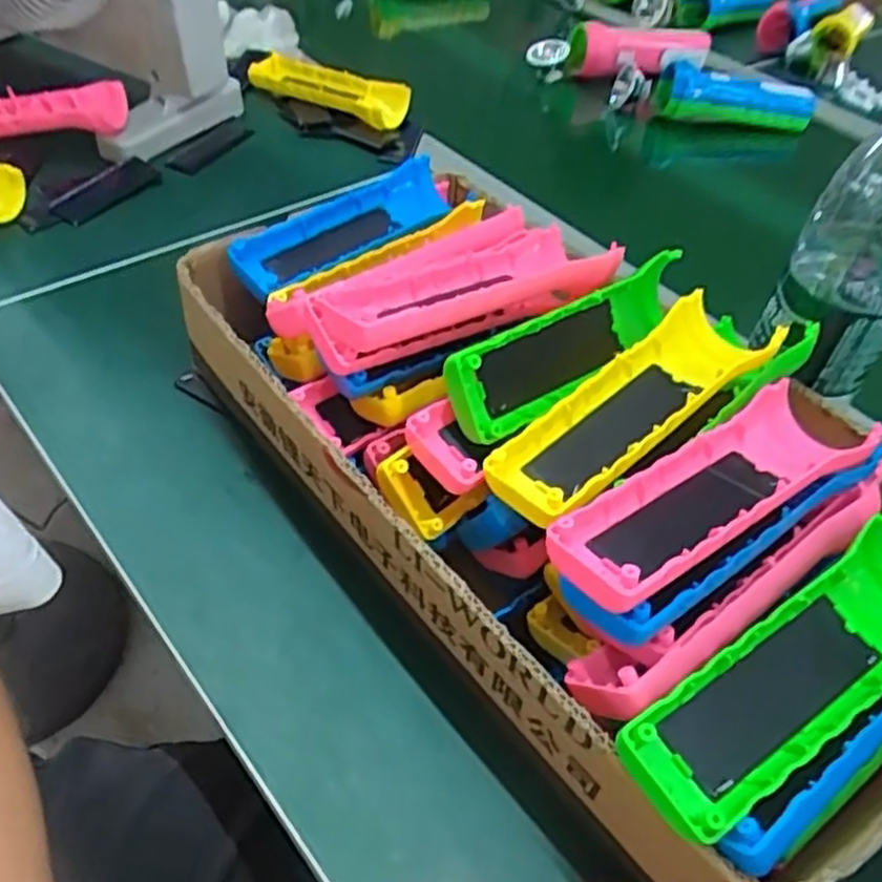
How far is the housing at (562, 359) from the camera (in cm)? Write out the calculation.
Edge pixels: (442, 377), (680, 258)
Physical size ≈ 12.7 cm
Size in the image = √((680 - 442)² + (377 - 258)²) = 266 px
Focal length ≈ 770 px
Distance = focal length · physical size / size in the image = 770 · 12.7 / 266 = 36.8 cm
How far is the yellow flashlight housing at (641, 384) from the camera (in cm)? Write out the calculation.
Edge pixels: (533, 525), (783, 326)
Physical size ≈ 14.2 cm
Size in the image = √((783 - 533)² + (525 - 326)²) = 320 px
Distance = focal length · physical size / size in the image = 770 · 14.2 / 320 = 34.2 cm
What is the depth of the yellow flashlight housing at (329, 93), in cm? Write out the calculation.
Edge pixels: (247, 69), (408, 110)
Physical size ≈ 15.3 cm
Size in the image = √((408 - 247)² + (110 - 69)²) = 166 px
Distance = focal length · physical size / size in the image = 770 · 15.3 / 166 = 71.0 cm
